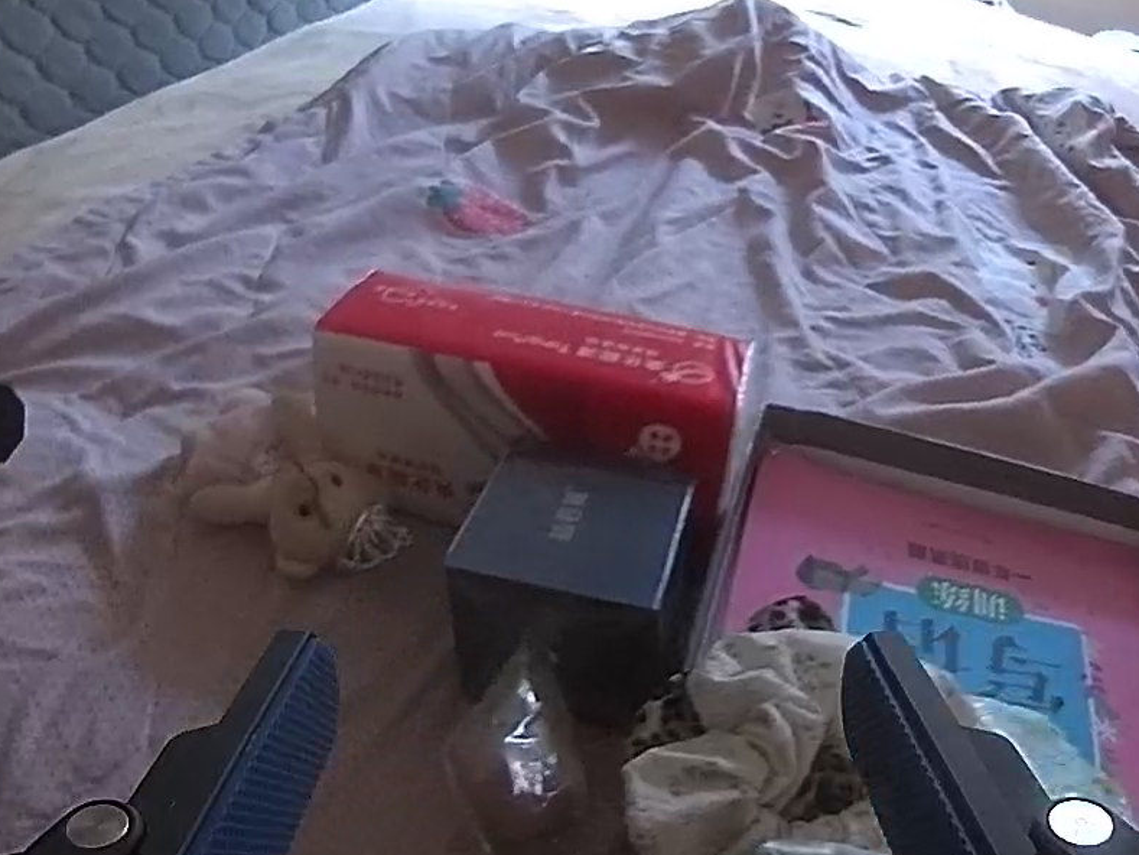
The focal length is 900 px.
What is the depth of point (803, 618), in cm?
29.1
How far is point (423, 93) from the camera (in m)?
0.735
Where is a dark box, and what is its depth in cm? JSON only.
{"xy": [570, 558], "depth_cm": 29.1}
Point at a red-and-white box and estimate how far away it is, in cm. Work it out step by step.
Position in the image: (435, 376)
Edge pixels: (314, 380), (745, 453)
Apparent span = √((745 − 314)² + (453 − 380)²) = 437 px
Physical span ≈ 17.8 cm
Depth = focal length × physical span / apparent span = 900 × 17.8 / 437 = 36.7 cm
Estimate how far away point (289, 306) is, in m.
0.489
